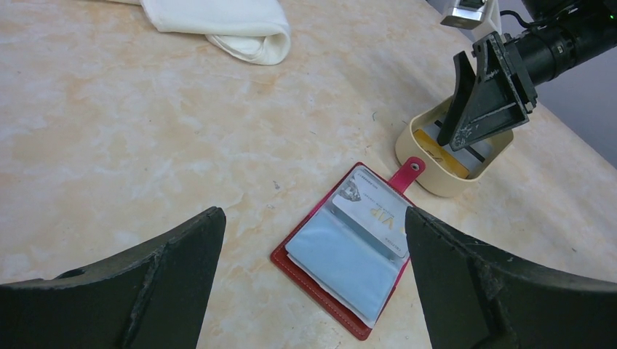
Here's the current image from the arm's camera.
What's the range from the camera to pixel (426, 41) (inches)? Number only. 24.3
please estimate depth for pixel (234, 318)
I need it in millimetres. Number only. 234
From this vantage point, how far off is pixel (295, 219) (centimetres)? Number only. 29.8
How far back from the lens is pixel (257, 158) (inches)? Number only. 12.8
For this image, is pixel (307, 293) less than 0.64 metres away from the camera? yes
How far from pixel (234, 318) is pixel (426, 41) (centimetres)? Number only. 60.4
